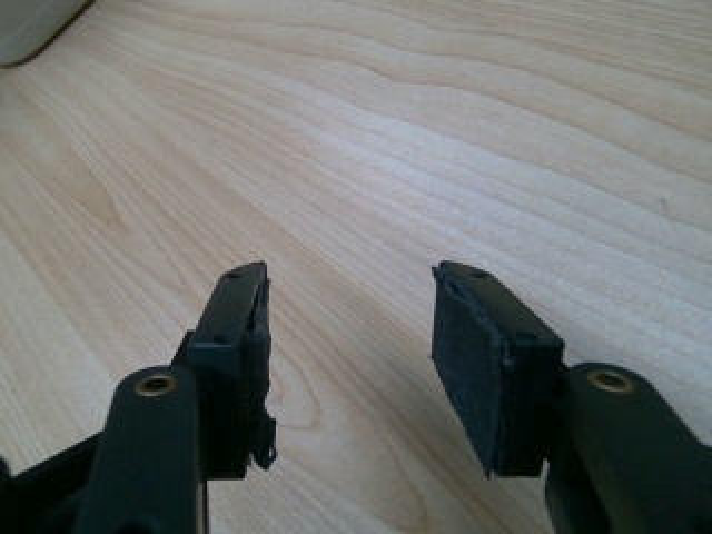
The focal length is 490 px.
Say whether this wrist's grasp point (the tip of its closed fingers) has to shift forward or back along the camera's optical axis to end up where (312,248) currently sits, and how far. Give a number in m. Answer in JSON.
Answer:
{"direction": "forward", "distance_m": 0.045}

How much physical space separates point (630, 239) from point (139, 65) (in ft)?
0.734

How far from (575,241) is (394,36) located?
108mm

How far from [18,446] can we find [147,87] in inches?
6.34

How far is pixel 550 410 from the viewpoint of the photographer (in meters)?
0.073

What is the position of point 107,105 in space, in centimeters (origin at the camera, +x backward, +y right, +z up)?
(-22.3, -12.0, 7.8)

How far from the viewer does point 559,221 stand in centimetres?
14.1

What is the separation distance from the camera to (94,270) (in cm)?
17.8

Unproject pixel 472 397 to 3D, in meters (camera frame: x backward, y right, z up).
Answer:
(-0.082, 0.019, -0.022)

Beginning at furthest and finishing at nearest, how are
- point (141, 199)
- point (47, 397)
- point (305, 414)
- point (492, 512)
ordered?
point (141, 199), point (47, 397), point (305, 414), point (492, 512)

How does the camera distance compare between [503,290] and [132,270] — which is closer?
[503,290]

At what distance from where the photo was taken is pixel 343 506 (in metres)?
0.122

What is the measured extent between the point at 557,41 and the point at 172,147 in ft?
0.491

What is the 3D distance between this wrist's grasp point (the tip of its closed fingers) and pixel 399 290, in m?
0.034

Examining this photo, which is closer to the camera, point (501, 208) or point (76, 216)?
point (501, 208)

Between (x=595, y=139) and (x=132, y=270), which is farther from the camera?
(x=132, y=270)

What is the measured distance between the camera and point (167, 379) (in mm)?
66

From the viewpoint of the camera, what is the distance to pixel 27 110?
0.242 metres

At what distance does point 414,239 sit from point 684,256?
6.8 centimetres

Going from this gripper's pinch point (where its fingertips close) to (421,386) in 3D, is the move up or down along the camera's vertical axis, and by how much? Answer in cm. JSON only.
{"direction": "down", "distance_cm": 2.5}

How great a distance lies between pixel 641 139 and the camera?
0.478 feet

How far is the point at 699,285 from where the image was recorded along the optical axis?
0.412 feet

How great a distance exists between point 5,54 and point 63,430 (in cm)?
22.7

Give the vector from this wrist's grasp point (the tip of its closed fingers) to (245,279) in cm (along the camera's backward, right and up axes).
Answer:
(2.1, -1.9, 0.4)

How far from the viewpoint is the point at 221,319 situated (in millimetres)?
76

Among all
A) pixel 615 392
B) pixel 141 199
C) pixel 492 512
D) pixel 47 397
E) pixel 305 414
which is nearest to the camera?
pixel 615 392

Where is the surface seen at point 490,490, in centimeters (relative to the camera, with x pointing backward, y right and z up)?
(-11.6, 3.1, -5.2)
